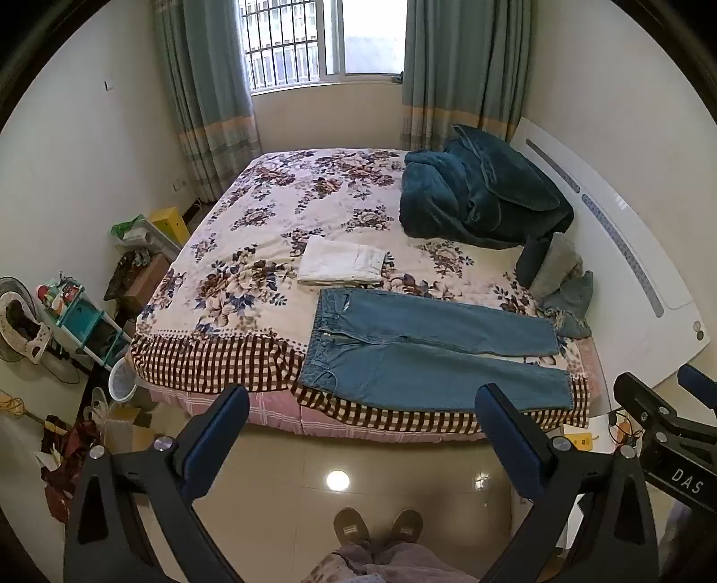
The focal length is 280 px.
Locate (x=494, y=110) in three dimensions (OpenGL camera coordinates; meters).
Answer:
(0.895, 1.266, -1.330)

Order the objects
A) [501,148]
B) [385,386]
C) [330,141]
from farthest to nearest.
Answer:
[330,141] > [501,148] > [385,386]

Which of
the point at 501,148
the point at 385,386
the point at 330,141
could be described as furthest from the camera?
the point at 330,141

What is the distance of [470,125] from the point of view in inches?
58.17

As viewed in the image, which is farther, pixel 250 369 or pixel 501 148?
pixel 501 148

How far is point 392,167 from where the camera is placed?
1416 mm

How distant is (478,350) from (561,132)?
1253mm

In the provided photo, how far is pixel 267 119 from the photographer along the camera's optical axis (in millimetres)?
1657

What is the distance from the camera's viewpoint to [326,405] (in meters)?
0.65

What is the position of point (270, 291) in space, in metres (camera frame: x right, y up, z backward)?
(-0.296, 0.032, -0.880)

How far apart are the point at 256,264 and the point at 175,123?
176.3 centimetres

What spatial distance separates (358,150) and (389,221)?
81.4 centimetres

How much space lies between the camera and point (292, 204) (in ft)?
4.00

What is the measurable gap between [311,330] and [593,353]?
3.241 feet

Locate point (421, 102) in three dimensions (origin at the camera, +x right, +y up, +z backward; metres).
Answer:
(0.402, 1.285, -1.402)

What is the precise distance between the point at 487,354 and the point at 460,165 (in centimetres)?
85.0

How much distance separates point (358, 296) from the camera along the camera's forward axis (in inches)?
33.61

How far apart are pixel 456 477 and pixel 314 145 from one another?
7.304ft

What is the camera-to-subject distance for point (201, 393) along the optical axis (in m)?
0.68

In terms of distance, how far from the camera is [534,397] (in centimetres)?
61.9

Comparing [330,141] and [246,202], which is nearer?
[246,202]

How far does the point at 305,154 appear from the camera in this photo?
63.36 inches

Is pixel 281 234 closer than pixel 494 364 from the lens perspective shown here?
No
